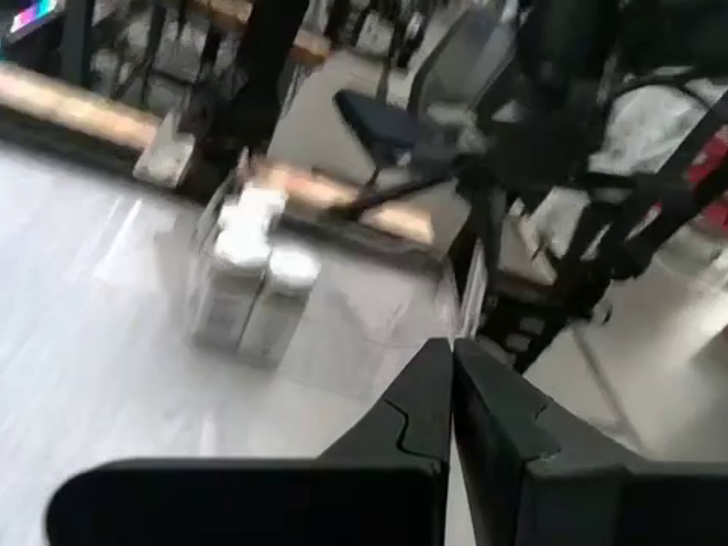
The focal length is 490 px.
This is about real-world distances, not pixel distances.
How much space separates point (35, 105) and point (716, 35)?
73.7 cm

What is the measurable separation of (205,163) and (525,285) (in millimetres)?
524

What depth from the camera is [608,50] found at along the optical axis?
28.7 centimetres

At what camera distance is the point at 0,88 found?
66.4cm

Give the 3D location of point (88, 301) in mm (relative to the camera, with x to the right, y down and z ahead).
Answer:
(-248, 26, 467)

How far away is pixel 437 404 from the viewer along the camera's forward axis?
72 millimetres

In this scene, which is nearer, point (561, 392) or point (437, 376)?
point (437, 376)

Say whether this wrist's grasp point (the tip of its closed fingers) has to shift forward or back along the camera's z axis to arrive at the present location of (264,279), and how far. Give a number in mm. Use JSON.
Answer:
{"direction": "forward", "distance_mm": 323}

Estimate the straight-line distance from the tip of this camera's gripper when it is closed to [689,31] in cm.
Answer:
25.8

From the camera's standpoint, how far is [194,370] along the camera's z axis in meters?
0.451

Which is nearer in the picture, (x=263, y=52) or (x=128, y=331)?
(x=128, y=331)

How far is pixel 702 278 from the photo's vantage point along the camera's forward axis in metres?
3.969

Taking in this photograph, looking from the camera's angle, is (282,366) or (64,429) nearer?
(64,429)

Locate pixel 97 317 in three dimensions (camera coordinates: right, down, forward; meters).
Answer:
(-0.234, 0.040, 0.456)

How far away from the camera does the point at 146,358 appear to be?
0.442 meters

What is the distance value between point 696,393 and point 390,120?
7.155 ft

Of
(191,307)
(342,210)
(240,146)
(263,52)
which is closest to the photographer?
(191,307)

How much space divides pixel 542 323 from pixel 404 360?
1.163 feet

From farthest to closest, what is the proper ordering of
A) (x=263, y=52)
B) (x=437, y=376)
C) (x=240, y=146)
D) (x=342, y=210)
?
(x=342, y=210)
(x=240, y=146)
(x=263, y=52)
(x=437, y=376)

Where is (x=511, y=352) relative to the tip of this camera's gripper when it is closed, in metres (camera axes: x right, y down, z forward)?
(0.242, 0.121, 0.741)

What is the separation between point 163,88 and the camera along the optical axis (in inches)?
92.28

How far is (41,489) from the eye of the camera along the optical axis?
0.337 metres

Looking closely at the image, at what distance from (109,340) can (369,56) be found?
1.786m

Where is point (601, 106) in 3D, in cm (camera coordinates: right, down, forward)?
(14.6, -10.2, 29.0)

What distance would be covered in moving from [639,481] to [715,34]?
0.300m

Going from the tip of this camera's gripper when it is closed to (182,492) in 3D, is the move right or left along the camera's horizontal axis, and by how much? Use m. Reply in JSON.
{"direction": "left", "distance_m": 0.033}

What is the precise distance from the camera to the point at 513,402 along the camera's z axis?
71mm
